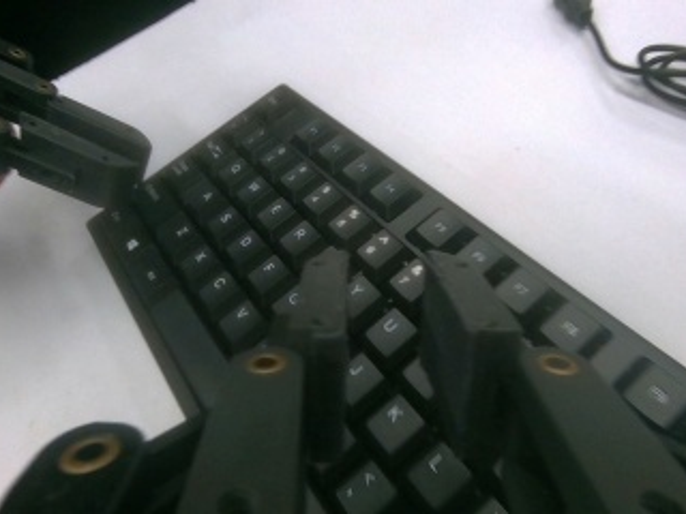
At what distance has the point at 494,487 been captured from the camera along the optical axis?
0.415ft

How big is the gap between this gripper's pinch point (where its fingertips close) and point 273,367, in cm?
4.8

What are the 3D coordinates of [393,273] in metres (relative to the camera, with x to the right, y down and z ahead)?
(0.019, 0.006, 0.173)

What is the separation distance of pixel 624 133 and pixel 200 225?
0.20m

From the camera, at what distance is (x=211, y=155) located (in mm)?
233

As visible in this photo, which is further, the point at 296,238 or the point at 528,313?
the point at 296,238

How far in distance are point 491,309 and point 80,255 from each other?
0.23 metres

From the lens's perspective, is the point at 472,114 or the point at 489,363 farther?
the point at 472,114

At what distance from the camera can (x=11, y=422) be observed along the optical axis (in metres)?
0.20

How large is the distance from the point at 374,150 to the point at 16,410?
0.628ft

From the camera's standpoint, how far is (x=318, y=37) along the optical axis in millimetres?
312

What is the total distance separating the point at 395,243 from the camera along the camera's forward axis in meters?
0.18

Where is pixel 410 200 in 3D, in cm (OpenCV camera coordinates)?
(2.8, -2.3, 19.0)

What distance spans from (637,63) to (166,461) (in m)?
0.26

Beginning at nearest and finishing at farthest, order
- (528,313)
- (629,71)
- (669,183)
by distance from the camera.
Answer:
(528,313) < (669,183) < (629,71)

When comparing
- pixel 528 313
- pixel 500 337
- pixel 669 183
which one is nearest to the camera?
pixel 500 337

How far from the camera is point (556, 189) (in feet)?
0.66

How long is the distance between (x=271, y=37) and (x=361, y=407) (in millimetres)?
274

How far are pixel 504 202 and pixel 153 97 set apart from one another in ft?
0.79

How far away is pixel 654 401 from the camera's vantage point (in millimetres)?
127

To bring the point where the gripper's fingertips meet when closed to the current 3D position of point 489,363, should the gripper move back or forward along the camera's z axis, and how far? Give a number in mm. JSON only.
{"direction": "back", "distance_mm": 37}

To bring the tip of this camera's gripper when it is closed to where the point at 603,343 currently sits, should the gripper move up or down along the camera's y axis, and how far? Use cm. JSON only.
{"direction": "down", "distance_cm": 2.0}

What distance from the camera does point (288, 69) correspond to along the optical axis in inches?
11.72

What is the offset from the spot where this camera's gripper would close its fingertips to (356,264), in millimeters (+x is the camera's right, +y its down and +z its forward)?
(-4, -4, 68)

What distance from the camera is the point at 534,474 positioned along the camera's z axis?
0.06m

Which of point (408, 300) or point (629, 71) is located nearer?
point (408, 300)

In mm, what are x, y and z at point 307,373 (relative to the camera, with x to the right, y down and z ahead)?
(-6, 18, 73)
